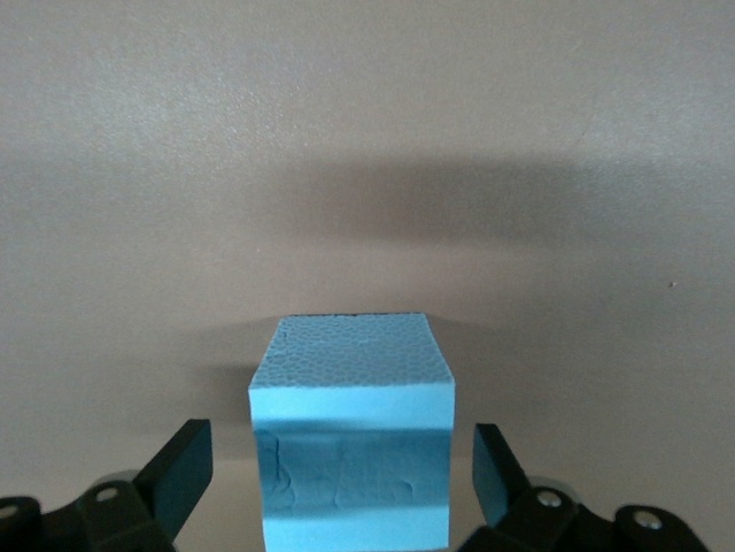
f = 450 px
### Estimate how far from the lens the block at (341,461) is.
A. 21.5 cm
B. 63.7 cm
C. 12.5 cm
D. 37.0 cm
C

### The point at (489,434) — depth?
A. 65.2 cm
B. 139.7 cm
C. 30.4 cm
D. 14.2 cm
D

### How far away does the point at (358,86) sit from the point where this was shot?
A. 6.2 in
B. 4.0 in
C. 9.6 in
A

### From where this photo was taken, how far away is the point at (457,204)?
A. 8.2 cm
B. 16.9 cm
B

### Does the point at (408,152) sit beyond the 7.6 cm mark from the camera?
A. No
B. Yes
B

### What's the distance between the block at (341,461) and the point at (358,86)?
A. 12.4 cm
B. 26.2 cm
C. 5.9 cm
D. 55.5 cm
A

